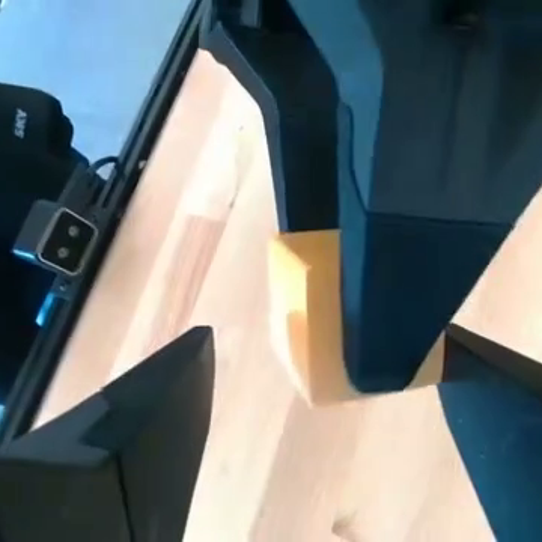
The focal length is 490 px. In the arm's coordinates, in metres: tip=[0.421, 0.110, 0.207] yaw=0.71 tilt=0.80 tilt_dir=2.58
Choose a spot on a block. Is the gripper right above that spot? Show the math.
Block: pixel (306, 307)
Going straight down, the gripper lands at: (325, 354)
Gap right in the picture ≈ 0.000 m
Gap up in the picture ≈ 0.006 m
Picture right, in the arm's axes = (cos(yaw), sin(yaw)) = (cos(0.71), sin(0.71)) = (0.758, 0.652)
Picture up, in the arm's axes = (-sin(yaw), cos(yaw)) = (-0.652, 0.758)
Move = gap right × picture right + gap up × picture up = 0.000 × (0.758, 0.652) + 0.006 × (-0.652, 0.758) = (-0.004, 0.005) m
New position = tip + move = (0.421, 0.110) + (-0.004, 0.005) = (0.417, 0.115) m
Distance to move = √((-0.004)² + 0.005²) = 0.006 m
Lined up (within 0.02 m)? 0.006 < 0.02, so yes
